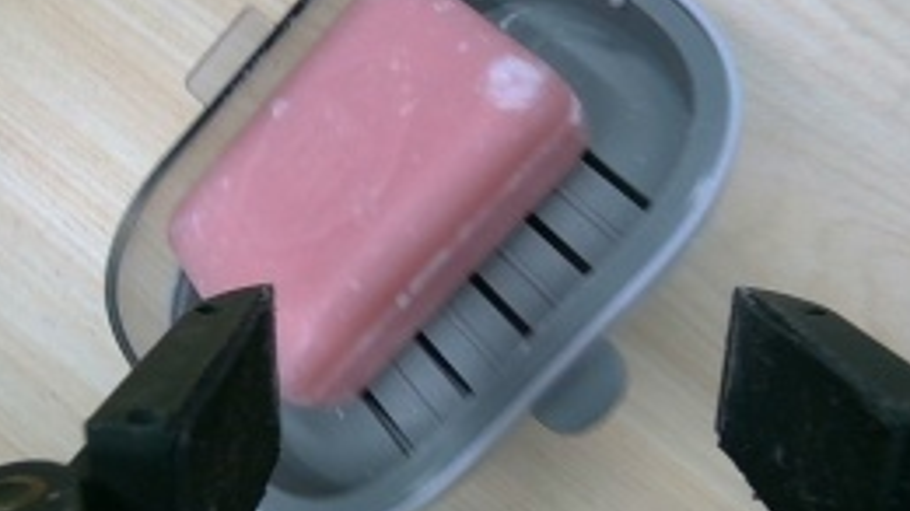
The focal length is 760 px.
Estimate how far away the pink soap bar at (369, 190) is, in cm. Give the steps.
Physical size: about 5.5 cm
Opposite edges: (266, 101), (467, 275)
Size in the image = sqrt((467 - 266)^2 + (275 - 101)^2) = 266 px
Distance from the camera = focal length * physical size / size in the image = 760 * 5.5 / 266 = 15.7 cm
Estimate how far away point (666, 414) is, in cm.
19.3
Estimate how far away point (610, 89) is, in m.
0.160
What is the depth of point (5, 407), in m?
0.216
